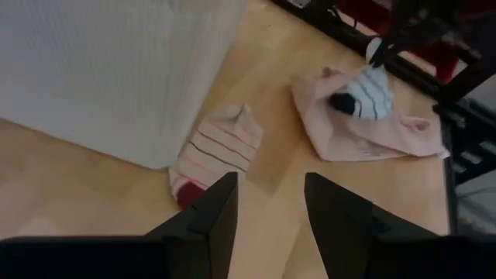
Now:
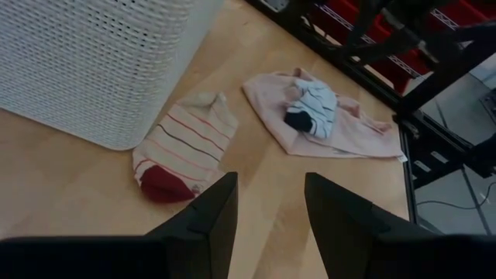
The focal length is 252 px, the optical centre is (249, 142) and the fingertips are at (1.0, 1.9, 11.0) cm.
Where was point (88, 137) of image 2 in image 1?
[129, 159]
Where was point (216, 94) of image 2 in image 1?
[242, 106]
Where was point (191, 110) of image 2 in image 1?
[218, 124]
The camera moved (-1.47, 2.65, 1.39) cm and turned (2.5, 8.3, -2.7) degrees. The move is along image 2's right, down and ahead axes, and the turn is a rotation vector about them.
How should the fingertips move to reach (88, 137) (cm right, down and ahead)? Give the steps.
Match in image 1: (129, 159)
Lens distortion: small
Without the rotation = (129, 159) rotated by (-2.5, -8.3, 2.7) degrees = (79, 165)
Parallax in y = 165 − 137 = 28 px
Pixels from centre = 165 − 142 = 23 px
Depth = (focal length × move down − pixels from centre × move ahead) ÷ parallax = (252 × 2.65 − 23 × 1.39) ÷ 28 = (667.8 − 31.97) ÷ 28 = 635.83 ÷ 28 = 22.7 cm
Right of the camera ≈ -14.7 cm
Down from the camera ≈ -0.4 cm
Offset = (right, down, depth) − fingertips = (-14.7, -0.4, 22.7) − (1.0, 1.9, 11.0) = (-15.7, -2.3, 11.7) cm
Between the fingers? no
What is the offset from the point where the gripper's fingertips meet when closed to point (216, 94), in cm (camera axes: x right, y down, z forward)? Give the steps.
Match in image 1: (242, 106)
Lens distortion: small
Without the rotation = (242, 106) rotated by (-2.5, -8.3, 2.7) degrees = (207, 116)
Parallax in y = 116 − 94 = 22 px
Pixels from centre = 116 − 142 = -26 px
Depth = (focal length × move down − pixels from centre × move ahead) ÷ parallax = (252 × 2.65 − (-26) × 1.39) ÷ 22 = (667.8 − (-36.14)) ÷ 22 = 703.94 ÷ 22 = 32.0 cm
Right of the camera = (x − centre x) × depth ÷ focal length = (216 − 249) × 32.0 ÷ 252 = -4.2 cm
Down from the camera = (y − centre y) × depth ÷ focal length = (94 − 142) × 32.0 ÷ 252 = -6.1 cm
Offset = (right, down, depth) − fingertips = (-4.2, -6.1, 32.0) − (1.0, 1.9, 11.0) = (-5.2, -8.0, 21.0) cm
Between the fingers? no
